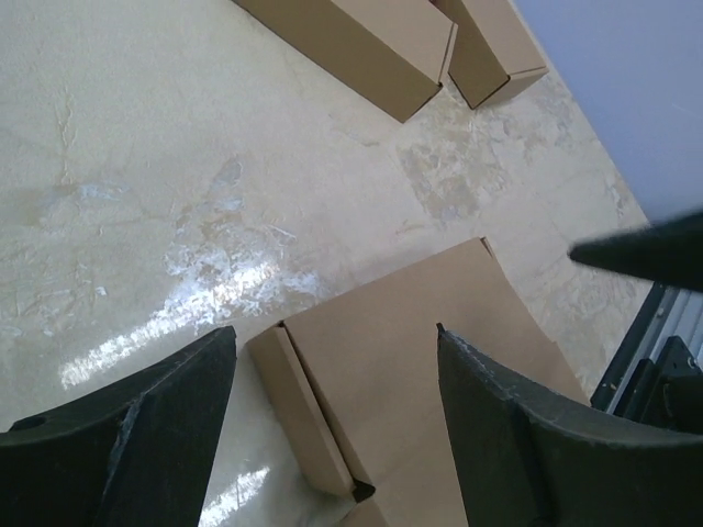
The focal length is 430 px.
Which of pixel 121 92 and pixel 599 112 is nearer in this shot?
pixel 121 92

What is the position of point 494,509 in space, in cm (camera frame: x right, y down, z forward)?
(2.8, 5.0, 8.8)

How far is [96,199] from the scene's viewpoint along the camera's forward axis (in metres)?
0.24

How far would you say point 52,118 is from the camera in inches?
9.34

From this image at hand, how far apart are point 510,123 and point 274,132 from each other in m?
0.30

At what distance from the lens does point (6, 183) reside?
21.6 cm

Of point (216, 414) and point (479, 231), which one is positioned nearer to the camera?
point (216, 414)

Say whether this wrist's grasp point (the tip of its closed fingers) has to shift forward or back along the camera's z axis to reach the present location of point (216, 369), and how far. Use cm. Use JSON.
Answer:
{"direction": "back", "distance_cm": 2.0}

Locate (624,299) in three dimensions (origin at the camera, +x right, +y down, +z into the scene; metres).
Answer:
(0.317, 0.038, 0.506)

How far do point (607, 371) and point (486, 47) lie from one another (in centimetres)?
35.4

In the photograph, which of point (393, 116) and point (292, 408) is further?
point (393, 116)

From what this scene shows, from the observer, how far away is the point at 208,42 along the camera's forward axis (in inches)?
12.13

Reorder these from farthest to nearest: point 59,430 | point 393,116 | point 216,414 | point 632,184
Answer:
point 632,184, point 393,116, point 216,414, point 59,430

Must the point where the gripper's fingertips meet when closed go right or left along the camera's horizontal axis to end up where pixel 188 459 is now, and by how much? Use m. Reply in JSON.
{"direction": "left", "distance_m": 0.034}

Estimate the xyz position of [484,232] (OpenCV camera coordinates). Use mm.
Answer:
(120, -33, 405)

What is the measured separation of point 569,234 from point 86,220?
464 millimetres

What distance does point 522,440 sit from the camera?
0.07 m

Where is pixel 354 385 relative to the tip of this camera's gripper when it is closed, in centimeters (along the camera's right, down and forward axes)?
(0.6, 3.7, 7.4)

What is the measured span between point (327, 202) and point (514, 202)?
226 mm

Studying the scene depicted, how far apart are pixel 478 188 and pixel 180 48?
28.3cm

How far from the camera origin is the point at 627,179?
0.62 meters

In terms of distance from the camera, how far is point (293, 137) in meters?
0.32

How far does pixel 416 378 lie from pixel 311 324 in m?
0.07

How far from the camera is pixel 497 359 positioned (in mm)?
275

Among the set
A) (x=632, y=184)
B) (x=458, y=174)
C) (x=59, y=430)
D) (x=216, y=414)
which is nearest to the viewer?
(x=59, y=430)

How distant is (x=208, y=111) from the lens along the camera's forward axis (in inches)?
11.44

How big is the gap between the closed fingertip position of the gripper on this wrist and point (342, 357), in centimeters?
8.1
